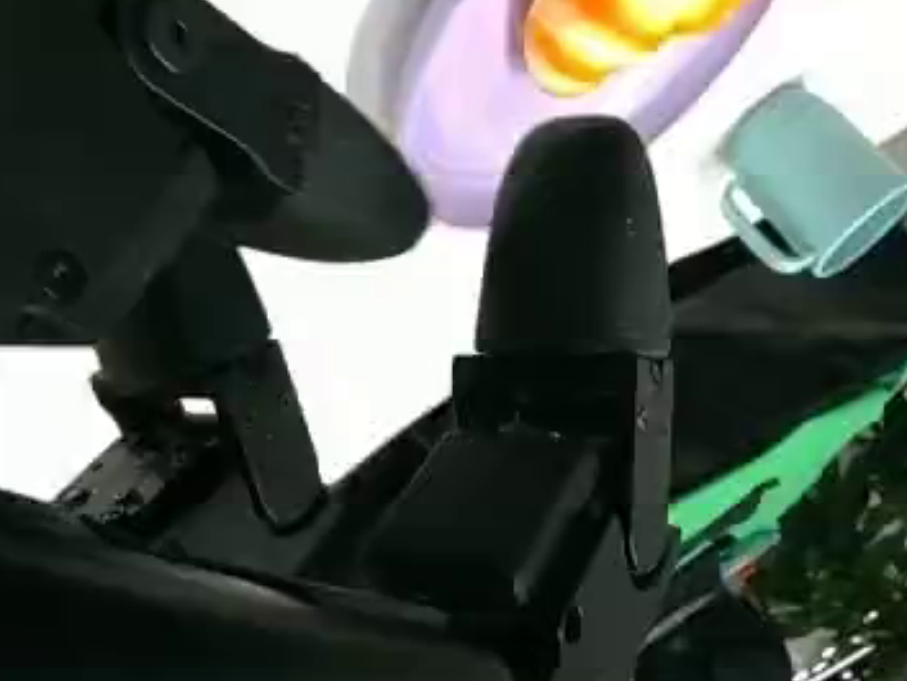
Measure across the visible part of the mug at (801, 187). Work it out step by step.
Real size ≈ 11.0 cm
Endpoints: (734, 126), (869, 248)
Size in pixels = sqrt((869 - 734)^2 + (248 - 126)^2) = 182 px
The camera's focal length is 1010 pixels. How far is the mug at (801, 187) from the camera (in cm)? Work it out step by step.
Distance from the camera = focal length * real size / size in pixels = 1010 * 11.0 / 182 = 61.0 cm
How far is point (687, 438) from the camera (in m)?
1.079
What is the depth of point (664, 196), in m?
0.608
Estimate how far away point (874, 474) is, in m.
4.343
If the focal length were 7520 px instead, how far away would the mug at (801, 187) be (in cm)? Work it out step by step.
Distance from the camera = focal length * real size / size in pixels = 7520 * 11.0 / 182 = 454.5 cm
